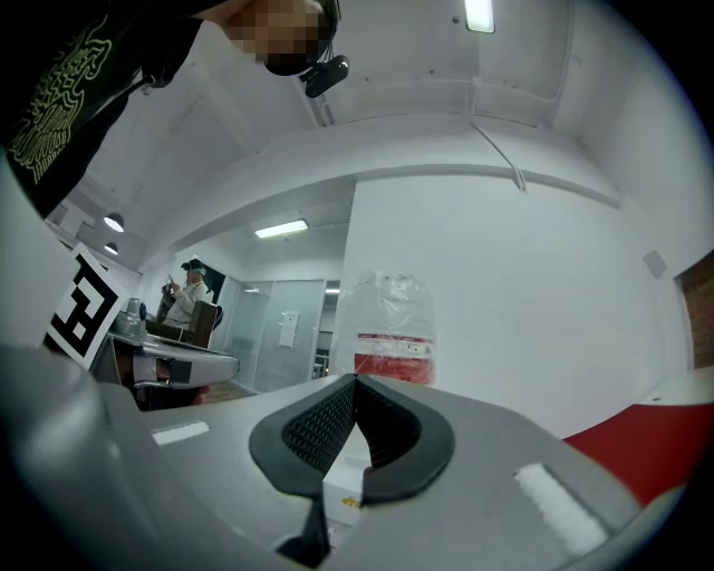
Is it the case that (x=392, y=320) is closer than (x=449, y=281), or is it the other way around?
(x=392, y=320)

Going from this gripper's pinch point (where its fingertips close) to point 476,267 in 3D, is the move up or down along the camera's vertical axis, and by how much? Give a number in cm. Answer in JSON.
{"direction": "up", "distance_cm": 15.0}

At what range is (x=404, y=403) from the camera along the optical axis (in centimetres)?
6.8

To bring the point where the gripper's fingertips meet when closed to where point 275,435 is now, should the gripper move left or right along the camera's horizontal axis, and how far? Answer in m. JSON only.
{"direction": "left", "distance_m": 0.021}

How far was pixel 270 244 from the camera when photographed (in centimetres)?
341.4

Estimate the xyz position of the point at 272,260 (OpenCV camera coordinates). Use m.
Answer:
(-1.880, -0.709, 3.649)

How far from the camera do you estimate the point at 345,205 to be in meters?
2.53

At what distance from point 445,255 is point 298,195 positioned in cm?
108.8

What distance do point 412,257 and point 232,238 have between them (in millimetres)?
3962

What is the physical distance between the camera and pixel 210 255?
9.913 ft

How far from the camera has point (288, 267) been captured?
3.43 meters

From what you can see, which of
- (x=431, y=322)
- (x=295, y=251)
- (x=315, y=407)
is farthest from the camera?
(x=295, y=251)

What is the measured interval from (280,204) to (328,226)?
60.32 inches

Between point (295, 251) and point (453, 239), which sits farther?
point (295, 251)

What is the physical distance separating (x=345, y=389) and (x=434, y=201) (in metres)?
0.94

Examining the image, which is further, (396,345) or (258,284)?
(258,284)

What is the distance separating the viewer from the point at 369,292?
0.37 m

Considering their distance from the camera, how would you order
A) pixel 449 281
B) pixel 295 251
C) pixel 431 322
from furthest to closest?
pixel 295 251 → pixel 449 281 → pixel 431 322

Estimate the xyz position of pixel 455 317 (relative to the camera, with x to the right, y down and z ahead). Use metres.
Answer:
(0.365, 0.094, 0.555)

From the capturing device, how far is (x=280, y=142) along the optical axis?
5.730ft

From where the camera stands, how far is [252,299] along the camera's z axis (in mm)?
3460

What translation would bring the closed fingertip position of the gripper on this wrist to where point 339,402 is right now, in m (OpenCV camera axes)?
(-0.001, 0.008, -0.023)

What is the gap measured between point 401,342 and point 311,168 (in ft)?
4.54

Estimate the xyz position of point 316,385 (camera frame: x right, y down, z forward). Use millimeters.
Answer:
(-22, 54, 88)

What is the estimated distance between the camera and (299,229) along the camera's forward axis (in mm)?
2619

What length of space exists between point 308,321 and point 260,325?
1144 millimetres

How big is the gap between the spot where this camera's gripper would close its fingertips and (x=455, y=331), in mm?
571
